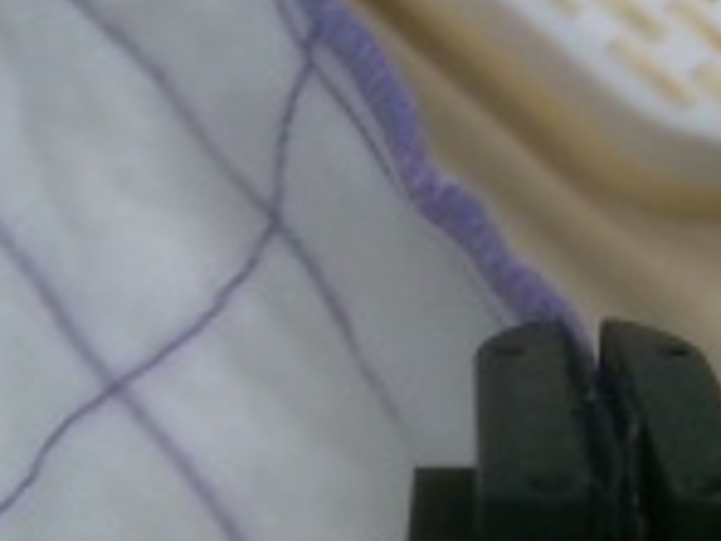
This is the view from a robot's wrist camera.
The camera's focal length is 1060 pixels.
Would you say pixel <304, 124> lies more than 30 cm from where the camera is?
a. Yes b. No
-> b
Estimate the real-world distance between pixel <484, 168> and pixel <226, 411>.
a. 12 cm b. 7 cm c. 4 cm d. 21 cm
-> b
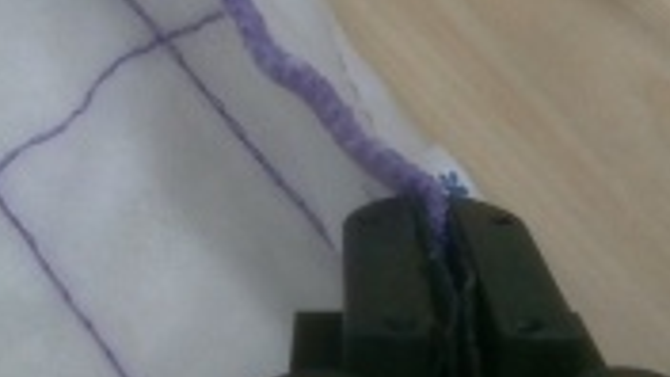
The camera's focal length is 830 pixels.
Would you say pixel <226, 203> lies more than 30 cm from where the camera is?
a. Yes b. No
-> b
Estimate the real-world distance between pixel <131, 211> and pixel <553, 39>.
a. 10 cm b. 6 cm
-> a
